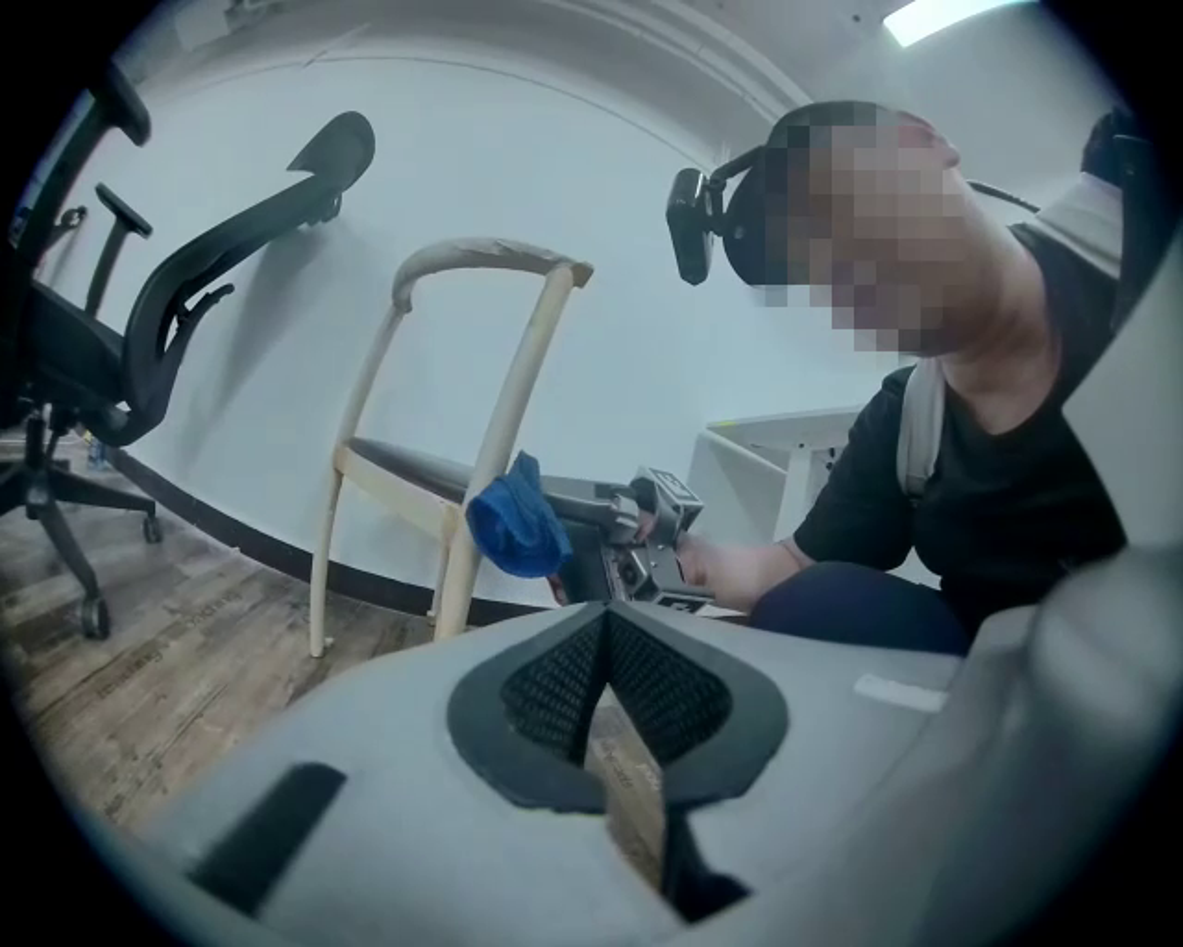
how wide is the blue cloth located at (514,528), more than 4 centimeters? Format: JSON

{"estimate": true}

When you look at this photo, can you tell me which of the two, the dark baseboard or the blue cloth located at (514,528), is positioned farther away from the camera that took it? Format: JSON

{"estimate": "dark baseboard"}

